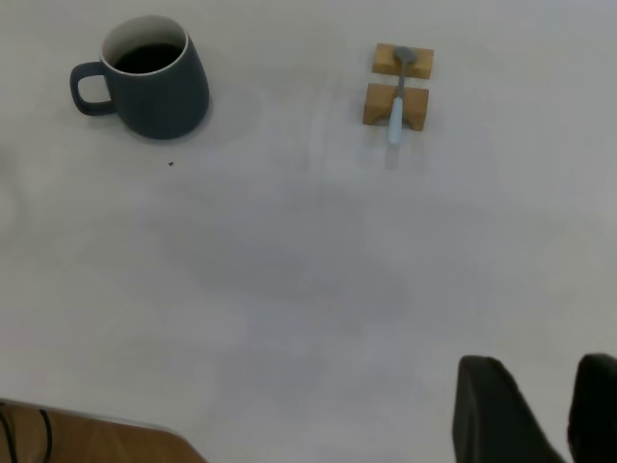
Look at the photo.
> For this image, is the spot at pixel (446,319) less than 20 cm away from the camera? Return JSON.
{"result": false}
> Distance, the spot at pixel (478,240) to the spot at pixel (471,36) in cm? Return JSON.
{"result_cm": 25.7}
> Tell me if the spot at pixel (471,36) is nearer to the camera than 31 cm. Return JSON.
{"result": false}
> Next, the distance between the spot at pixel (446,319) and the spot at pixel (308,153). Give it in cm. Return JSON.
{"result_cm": 20.5}
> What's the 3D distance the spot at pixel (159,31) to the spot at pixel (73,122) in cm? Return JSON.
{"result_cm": 12.8}
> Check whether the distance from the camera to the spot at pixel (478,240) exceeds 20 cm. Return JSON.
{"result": true}
